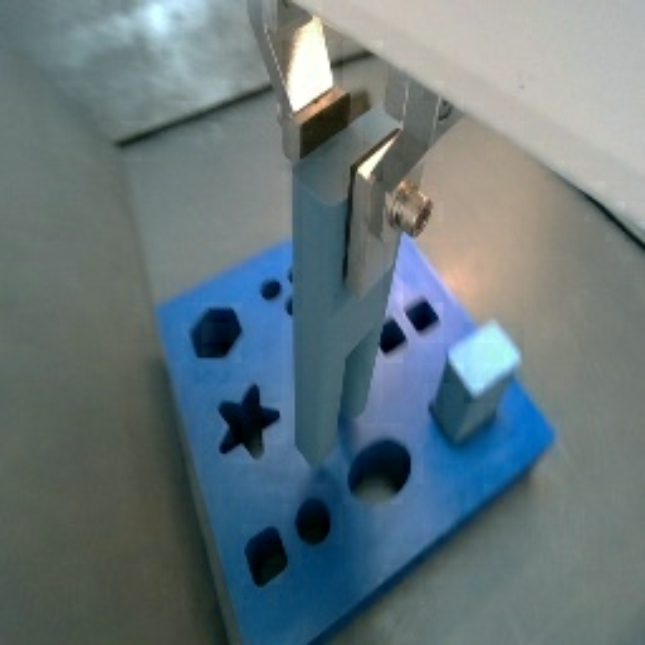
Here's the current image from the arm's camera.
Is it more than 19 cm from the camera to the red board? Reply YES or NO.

The camera can't see the red board from here.

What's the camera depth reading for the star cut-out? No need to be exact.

30 cm

